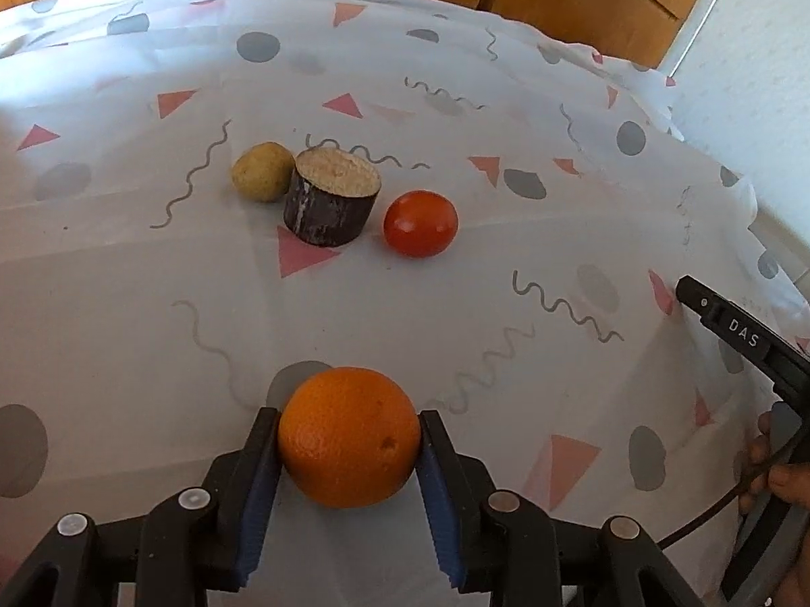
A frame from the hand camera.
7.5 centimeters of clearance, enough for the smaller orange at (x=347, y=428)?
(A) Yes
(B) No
(A)

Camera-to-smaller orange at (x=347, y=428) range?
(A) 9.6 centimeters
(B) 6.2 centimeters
(A)

